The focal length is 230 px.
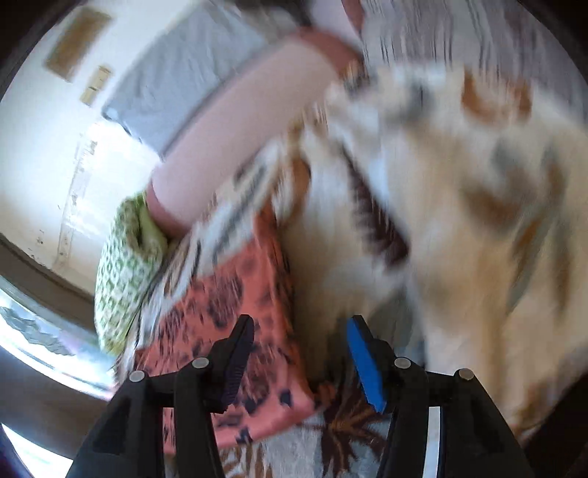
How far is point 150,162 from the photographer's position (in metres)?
0.702

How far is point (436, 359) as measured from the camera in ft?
0.329

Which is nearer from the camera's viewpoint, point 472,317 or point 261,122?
point 472,317

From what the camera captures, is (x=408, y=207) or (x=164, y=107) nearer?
(x=408, y=207)

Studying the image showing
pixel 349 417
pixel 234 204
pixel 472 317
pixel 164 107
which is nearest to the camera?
pixel 472 317

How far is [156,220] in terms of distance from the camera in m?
0.621

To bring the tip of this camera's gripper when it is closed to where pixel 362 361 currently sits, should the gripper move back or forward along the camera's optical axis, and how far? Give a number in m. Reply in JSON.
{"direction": "back", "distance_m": 0.043}

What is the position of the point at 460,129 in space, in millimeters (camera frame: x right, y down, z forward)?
(168, -134, 159)

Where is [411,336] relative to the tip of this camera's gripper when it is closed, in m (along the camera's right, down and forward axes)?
(0.076, 0.017, 0.004)

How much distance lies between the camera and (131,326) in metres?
0.606

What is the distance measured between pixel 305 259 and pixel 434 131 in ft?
0.665

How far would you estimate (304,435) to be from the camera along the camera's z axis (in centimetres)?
14.1

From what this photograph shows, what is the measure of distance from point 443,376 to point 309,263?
180mm

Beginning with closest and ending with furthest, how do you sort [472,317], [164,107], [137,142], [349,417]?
[472,317], [349,417], [164,107], [137,142]

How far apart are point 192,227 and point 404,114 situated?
1.893ft

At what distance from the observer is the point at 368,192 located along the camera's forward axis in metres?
0.221

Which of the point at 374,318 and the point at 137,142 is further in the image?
the point at 137,142

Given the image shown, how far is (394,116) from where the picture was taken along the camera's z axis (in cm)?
23.0

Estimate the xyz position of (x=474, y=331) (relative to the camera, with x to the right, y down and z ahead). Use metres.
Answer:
(0.094, 0.039, 0.088)

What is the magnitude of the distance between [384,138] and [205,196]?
509mm

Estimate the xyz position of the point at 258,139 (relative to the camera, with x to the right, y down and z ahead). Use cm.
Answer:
(-10.2, -30.5, 51.6)

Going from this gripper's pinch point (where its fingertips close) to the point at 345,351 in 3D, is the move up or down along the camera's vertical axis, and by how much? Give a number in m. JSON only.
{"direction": "down", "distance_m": 0.036}

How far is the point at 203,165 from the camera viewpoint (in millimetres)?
537

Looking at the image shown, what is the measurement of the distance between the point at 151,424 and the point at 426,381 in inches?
3.71

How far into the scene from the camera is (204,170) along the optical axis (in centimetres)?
54.4

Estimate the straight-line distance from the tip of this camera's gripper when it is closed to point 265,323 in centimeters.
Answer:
5.7

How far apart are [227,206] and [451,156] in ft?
1.401
